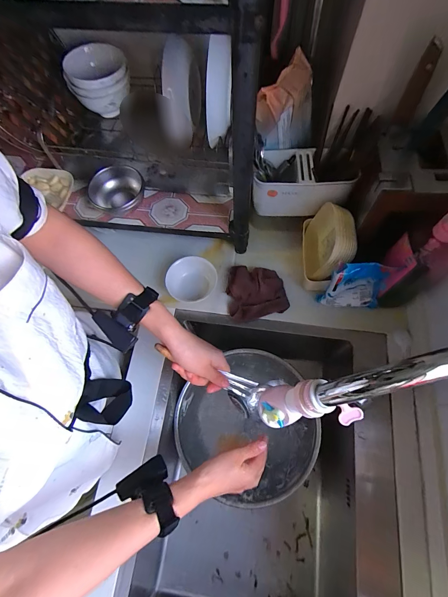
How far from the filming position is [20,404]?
0.858 ft

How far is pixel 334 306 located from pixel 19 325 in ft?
1.789

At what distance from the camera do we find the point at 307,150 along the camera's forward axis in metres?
0.596

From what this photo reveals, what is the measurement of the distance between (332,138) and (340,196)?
113mm

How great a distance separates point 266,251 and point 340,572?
0.701m

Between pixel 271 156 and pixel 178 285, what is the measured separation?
0.339 metres

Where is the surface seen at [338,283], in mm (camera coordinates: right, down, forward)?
(213, -27, 546)

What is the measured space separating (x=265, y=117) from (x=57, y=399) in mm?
568

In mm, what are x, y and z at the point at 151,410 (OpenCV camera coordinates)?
(-145, 223, 586)

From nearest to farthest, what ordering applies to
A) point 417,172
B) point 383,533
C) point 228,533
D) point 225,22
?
point 225,22, point 417,172, point 383,533, point 228,533

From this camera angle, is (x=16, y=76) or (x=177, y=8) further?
(x=16, y=76)

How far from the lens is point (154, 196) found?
0.668 metres

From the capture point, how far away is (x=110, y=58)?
2.128 ft

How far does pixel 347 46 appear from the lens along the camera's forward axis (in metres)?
0.561

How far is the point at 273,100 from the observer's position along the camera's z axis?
1.669 feet

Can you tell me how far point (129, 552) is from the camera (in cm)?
32.6

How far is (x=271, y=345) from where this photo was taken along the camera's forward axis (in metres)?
0.672

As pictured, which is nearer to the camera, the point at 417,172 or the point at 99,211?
the point at 417,172

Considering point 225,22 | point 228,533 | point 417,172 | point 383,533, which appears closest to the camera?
point 225,22

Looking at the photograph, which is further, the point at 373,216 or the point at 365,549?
the point at 365,549

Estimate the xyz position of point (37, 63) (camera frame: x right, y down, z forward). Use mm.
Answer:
(-407, -513, 640)

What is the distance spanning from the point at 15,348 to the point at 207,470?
29.2 cm

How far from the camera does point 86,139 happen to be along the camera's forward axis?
28.71 inches
